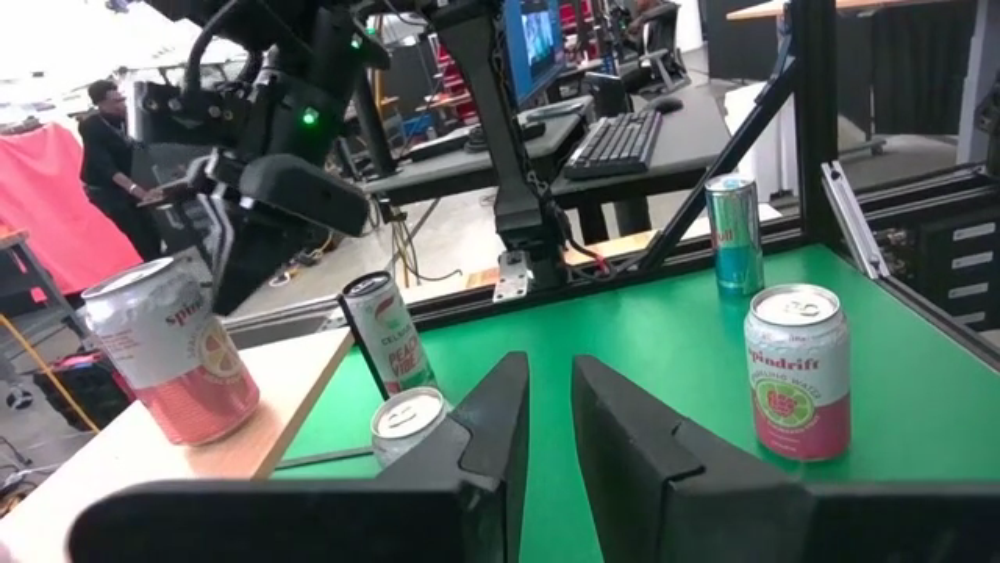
### What's the span of the silver can at (797, 330) along its longest direction? Round it. Reply in plain English.
Around 13 cm long.

### Estimate how far the red can at (158, 329) lies from the silver can at (797, 330) in the physical scene. Round it. Reply in plain English.
Roughly 41 cm.

### Estimate the distance from the camera to the silver can at (797, 330). Round it. Reply in plain English.
Around 33 cm.

